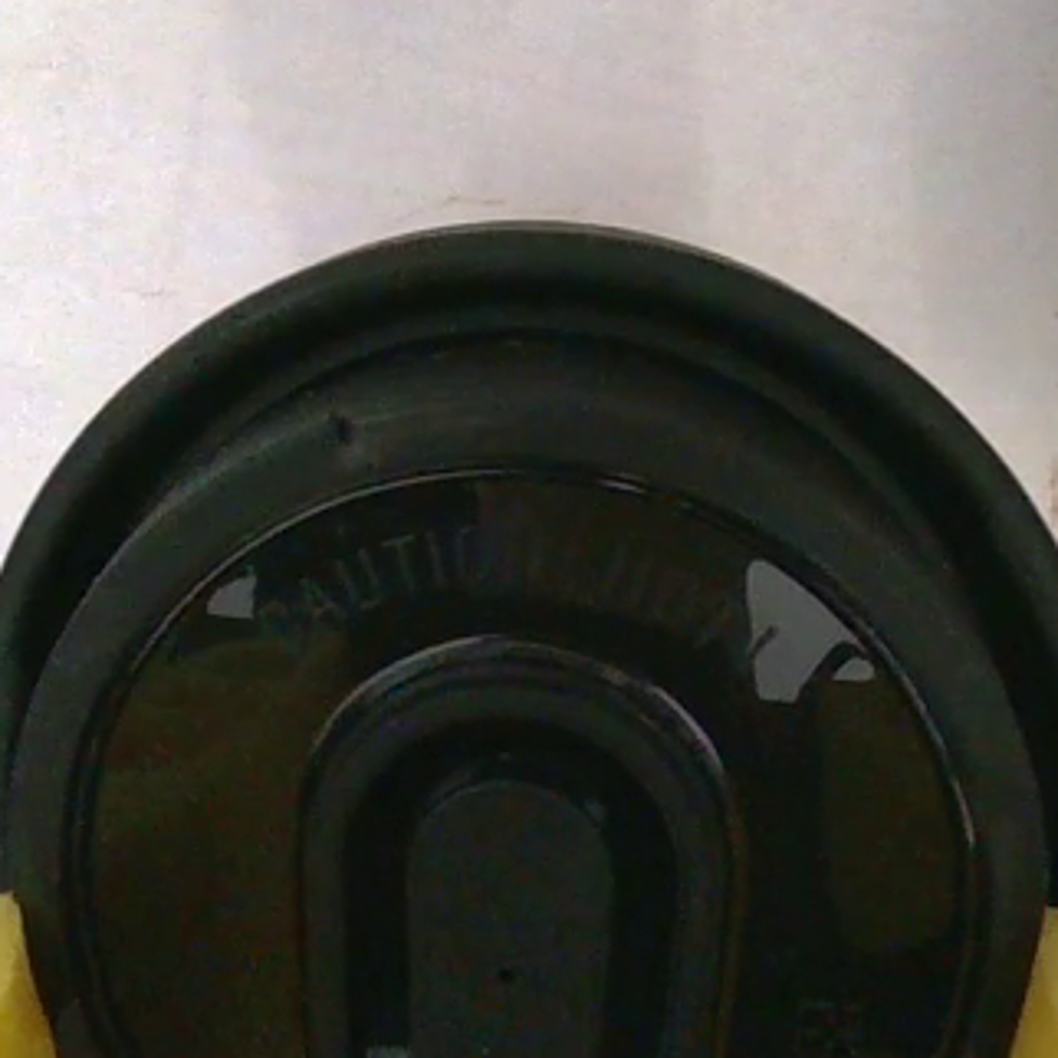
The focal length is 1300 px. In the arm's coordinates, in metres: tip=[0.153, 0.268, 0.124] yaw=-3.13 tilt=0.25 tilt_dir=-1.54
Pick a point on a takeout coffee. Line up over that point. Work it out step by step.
Takeout coffee: pixel (540, 892)
Going straight down, the gripper lands at: (534, 990)
Error right in the picture ≈ 0.000 m
Error up in the picture ≈ 0.013 m
Picture right, in the arm's axes = (cos(yaw), sin(yaw)) = (cos(-3.13), sin(-3.13)) = (-1.000, -0.012)
Picture up, in the arm's axes = (-sin(yaw), cos(yaw)) = (0.012, -1.000)
Move = error right × picture right + error up × picture up = 0.000 × (-1.000, -0.012) + 0.013 × (0.012, -1.000) = (0.000, -0.013) m
Target = tip + move = (0.153, 0.268) + (0.000, -0.013) = (0.153, 0.255) m
Length of the move = √(0.000² + (-0.013)²) = 0.013 m
Lined up before the move (within 0.02 m)? 0.013 < 0.02, so yes
